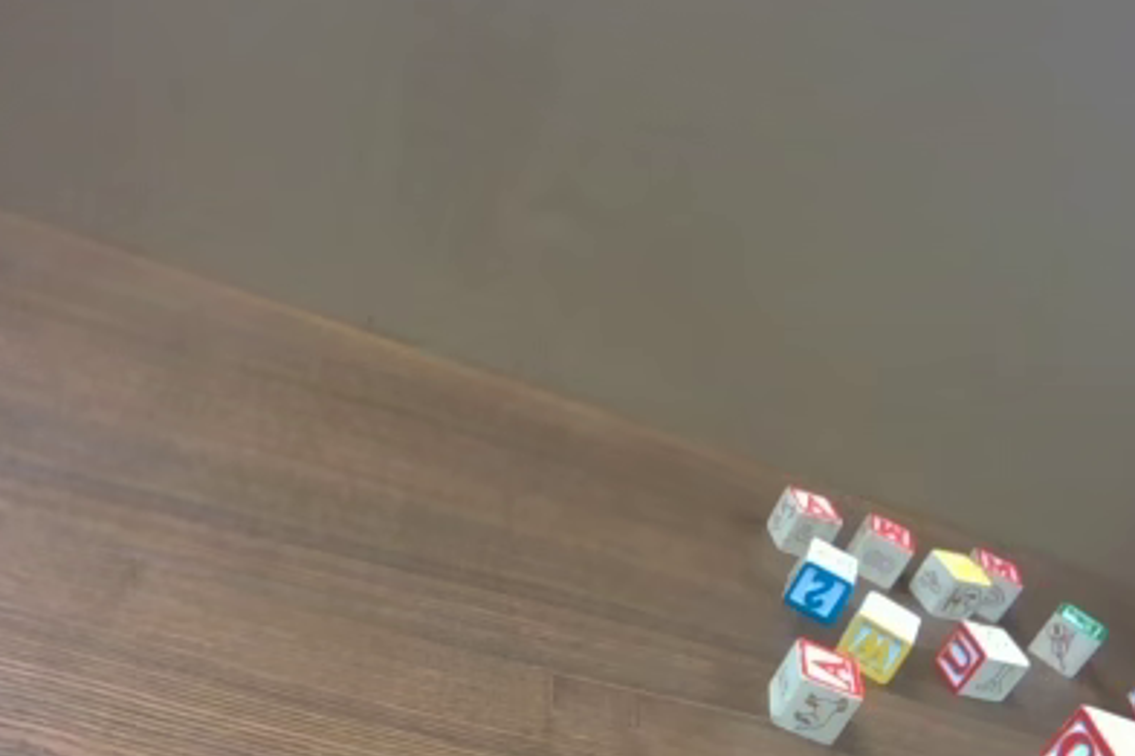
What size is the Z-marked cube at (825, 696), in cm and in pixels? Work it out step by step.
Physical size ≈ 3.8 cm
Edge pixels: (773, 675), (856, 708)
Size in pixels = √((856 − 773)² + (708 − 675)²) = 89 px
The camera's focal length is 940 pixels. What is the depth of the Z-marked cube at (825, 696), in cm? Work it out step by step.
Depth = focal length × physical size / size in pixels = 940 × 3.8 / 89 = 40.1 cm
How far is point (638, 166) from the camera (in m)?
0.558
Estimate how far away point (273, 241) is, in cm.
56.7
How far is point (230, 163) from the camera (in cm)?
54.2
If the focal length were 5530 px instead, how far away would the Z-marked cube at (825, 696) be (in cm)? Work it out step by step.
Depth = focal length × physical size / size in pixels = 5530 × 3.8 / 89 = 236.1 cm
